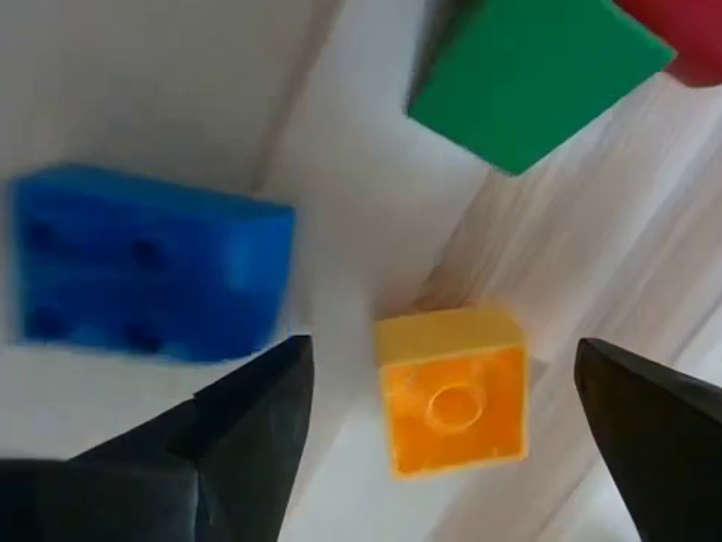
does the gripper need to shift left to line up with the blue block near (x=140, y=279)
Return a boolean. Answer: true
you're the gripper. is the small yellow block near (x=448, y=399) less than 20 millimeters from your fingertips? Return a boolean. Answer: true
